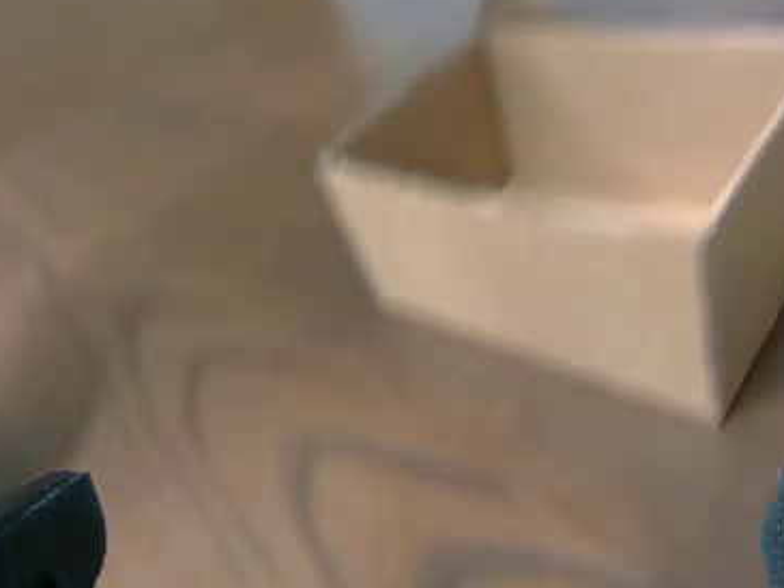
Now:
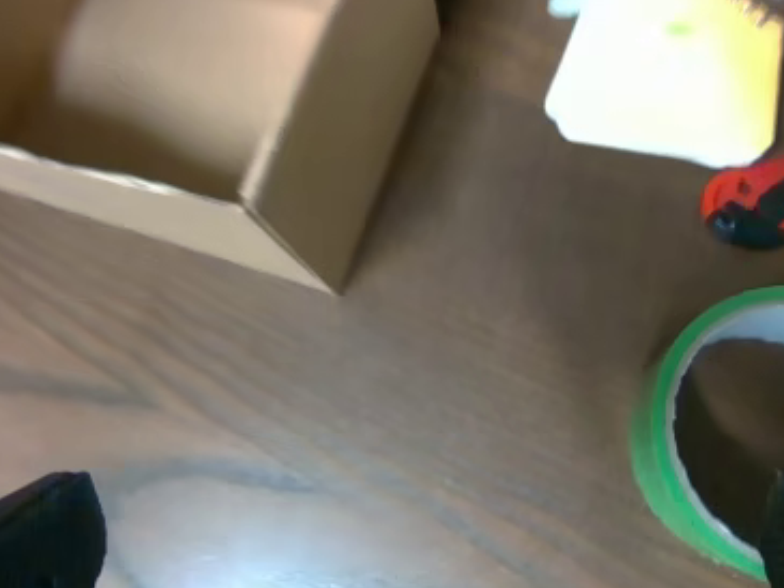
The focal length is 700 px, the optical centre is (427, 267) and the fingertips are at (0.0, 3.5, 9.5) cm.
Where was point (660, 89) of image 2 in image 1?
out of view
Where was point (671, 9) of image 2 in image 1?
out of view
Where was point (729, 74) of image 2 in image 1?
out of view
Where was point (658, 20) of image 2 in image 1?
out of view
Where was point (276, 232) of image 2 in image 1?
[707, 292]
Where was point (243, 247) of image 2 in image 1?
[646, 342]
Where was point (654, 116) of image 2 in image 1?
out of view
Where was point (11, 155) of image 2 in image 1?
[484, 213]
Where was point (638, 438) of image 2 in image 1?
out of view
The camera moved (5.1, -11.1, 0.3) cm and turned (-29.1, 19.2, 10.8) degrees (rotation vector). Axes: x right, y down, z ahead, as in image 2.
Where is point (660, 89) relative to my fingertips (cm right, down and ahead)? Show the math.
Match in image 1: out of view, so can't triangulate
Depth by eye ≈ 28.0 cm
Right of the camera = (x - centre x) * depth / focal length = (660 - 427) * 28.0 / 700 = 9.3 cm
Down from the camera = (y - centre y) * depth / focal length = (89 - 267) * 28.0 / 700 = -7.1 cm
Offset = (right, down, depth) - fingertips = (9.3, -7.1, 28.0) - (0.0, 3.5, 9.5) = (9.3, -10.6, 18.5) cm
Between the fingers? no
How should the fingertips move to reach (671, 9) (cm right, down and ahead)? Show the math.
Match in image 1: out of view, so can't triangulate
Depth by eye ≈ 28.8 cm
Right of the camera = (x - centre x) * depth / focal length = (671 - 427) * 28.8 / 700 = 10.0 cm
Down from the camera = (y - centre y) * depth / focal length = (9 - 267) * 28.8 / 700 = -10.6 cm
Offset = (right, down, depth) - fingertips = (10.0, -10.6, 28.8) - (0.0, 3.5, 9.5) = (10.0, -14.1, 19.3) cm
Between the fingers? no
